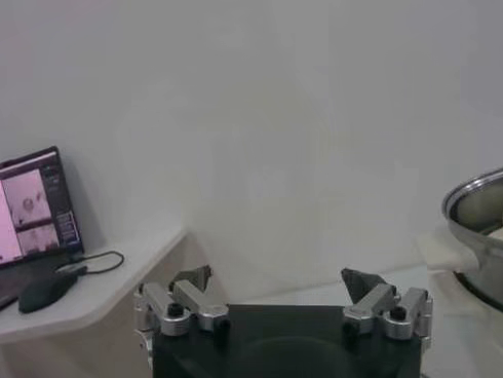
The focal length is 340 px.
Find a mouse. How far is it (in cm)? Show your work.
Position in the image: (42, 293)
Edges: (18, 304), (83, 272)
Apparent size = sqrt((83 - 18)^2 + (304 - 272)^2) = 72 px
Actual size: about 11.2 cm
Distance from the camera = focal length * actual size / apparent size = 340 * 11.2 / 72 = 52.9 cm
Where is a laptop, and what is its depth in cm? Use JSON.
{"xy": [8, 202], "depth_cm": 78.7}
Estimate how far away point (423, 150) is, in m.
0.666
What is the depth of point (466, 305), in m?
0.348
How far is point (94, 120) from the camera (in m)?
0.765
